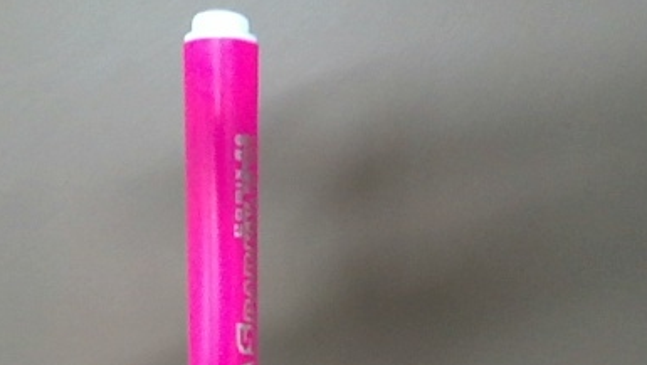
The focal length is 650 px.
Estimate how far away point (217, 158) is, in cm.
11.7
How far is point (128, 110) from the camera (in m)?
0.259
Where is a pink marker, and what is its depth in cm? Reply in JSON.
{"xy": [219, 44], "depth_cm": 11.4}
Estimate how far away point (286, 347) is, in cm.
28.7
